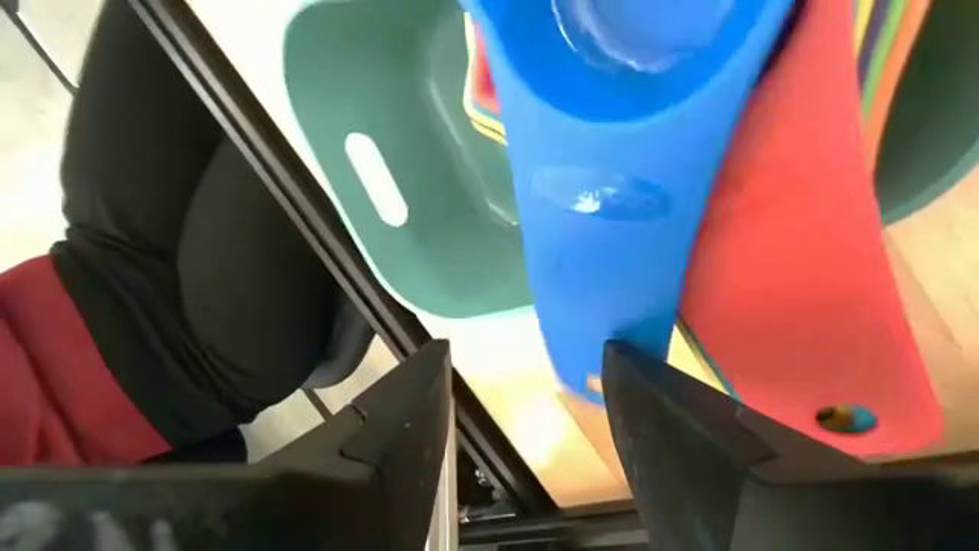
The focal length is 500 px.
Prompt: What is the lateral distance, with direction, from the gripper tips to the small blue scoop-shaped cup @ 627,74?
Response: 1.1 centimetres to the right

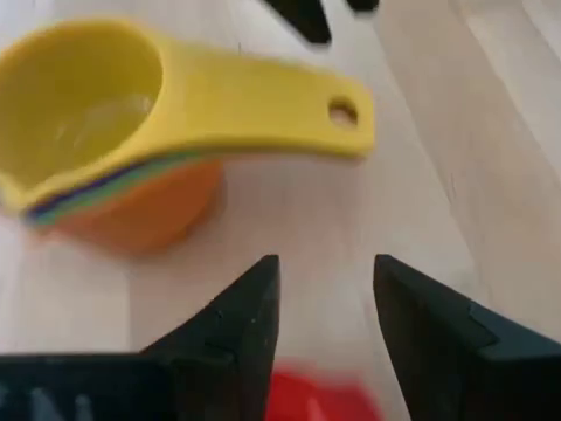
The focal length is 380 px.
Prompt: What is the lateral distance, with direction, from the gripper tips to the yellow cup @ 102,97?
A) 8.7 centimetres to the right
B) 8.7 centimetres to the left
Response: B

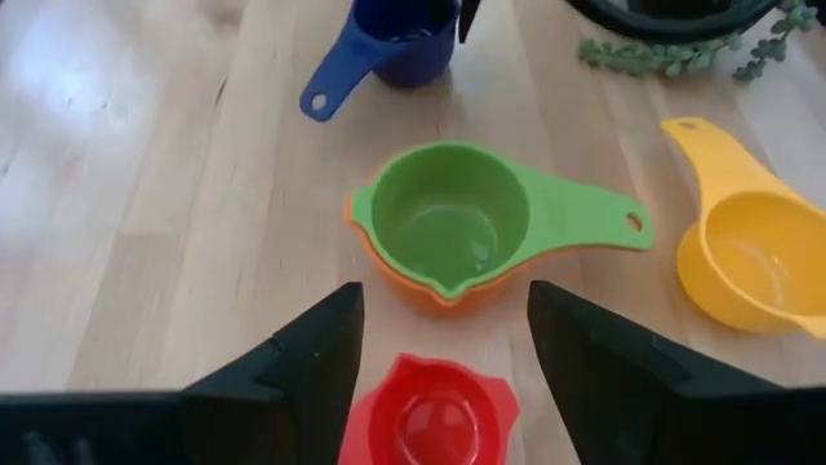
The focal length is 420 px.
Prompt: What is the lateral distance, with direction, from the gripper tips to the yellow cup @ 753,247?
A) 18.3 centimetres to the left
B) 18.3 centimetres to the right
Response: B

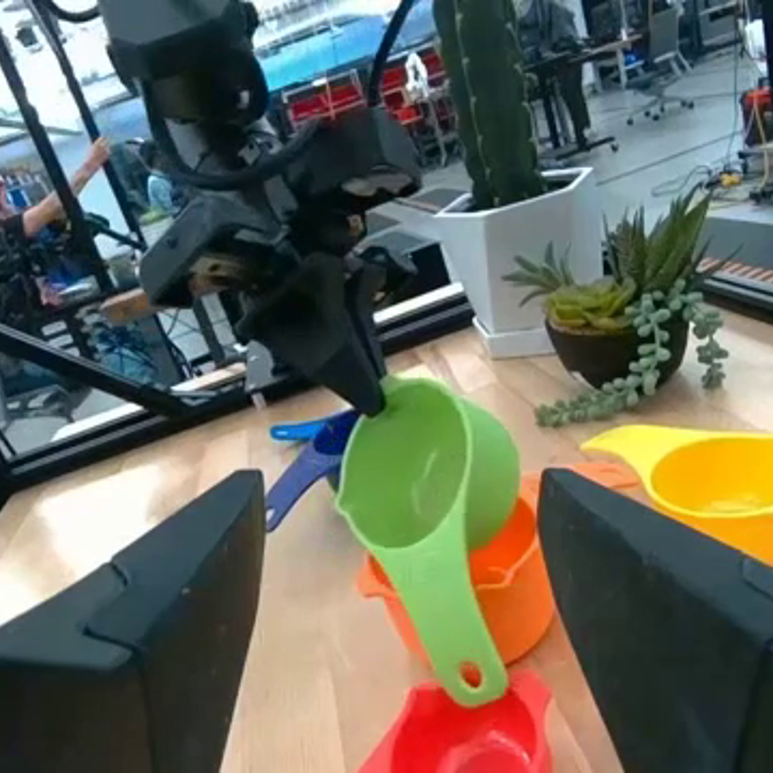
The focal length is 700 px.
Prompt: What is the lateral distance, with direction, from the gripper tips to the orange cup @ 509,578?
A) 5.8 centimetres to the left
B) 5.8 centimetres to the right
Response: B

